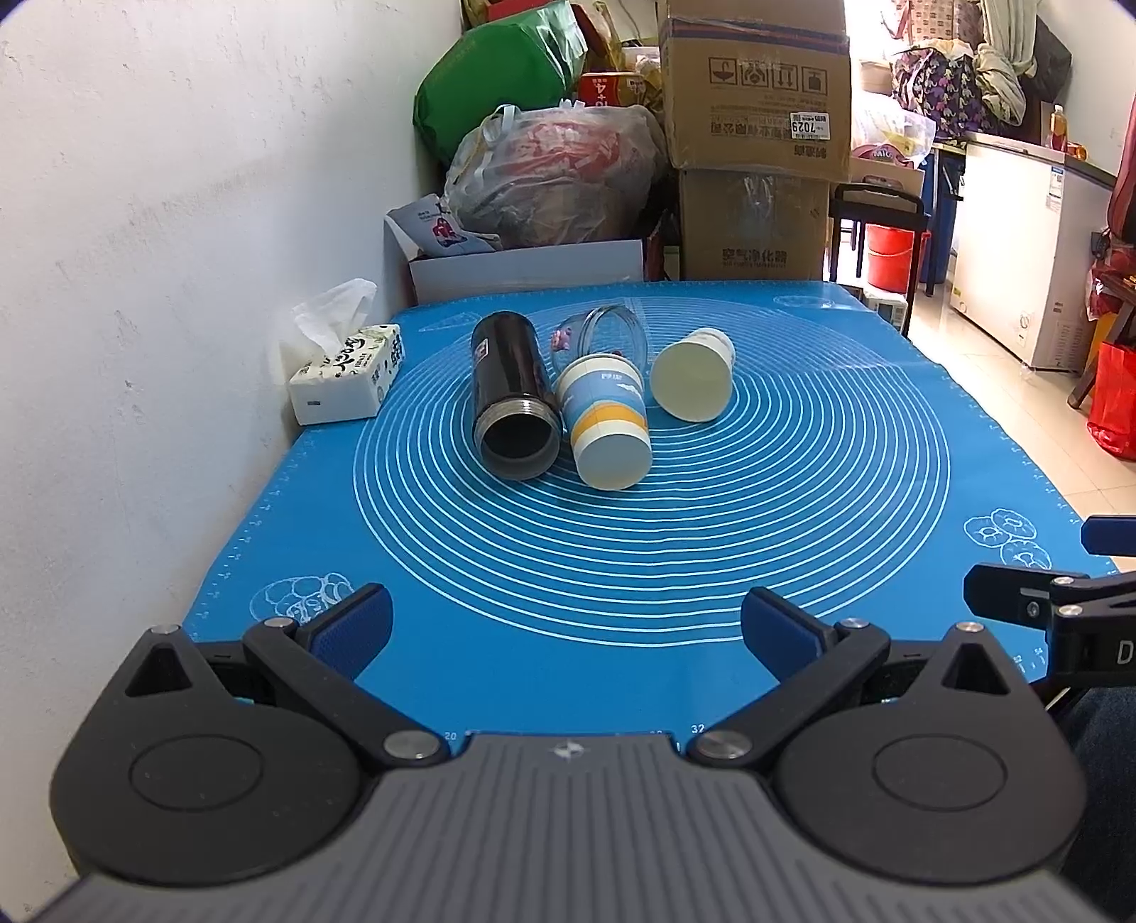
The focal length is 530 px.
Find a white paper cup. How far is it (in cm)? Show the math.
Location: (692, 373)
Endpoints: (692, 332), (692, 422)
Size in pixels = 422 − 332 = 90 px
True size ≈ 7.5 cm
Depth = focal length × true size ÷ size in pixels = 530 × 7.5 ÷ 90 = 44.2 cm
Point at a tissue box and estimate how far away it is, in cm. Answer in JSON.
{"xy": [348, 385], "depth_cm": 47.4}
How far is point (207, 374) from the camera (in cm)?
36.5
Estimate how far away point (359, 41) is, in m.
0.554
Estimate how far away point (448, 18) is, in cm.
93.8
